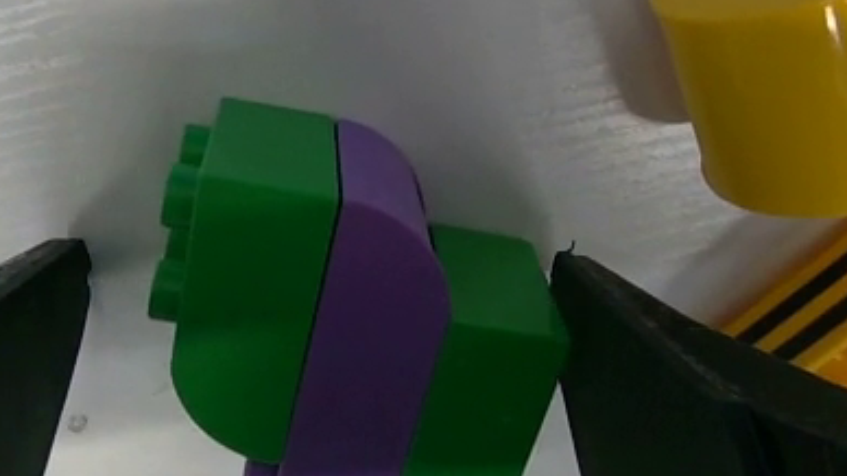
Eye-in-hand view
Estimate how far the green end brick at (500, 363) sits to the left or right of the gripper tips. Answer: right 0.029 metres
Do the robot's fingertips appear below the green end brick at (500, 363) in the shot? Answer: no
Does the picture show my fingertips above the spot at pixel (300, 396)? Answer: yes
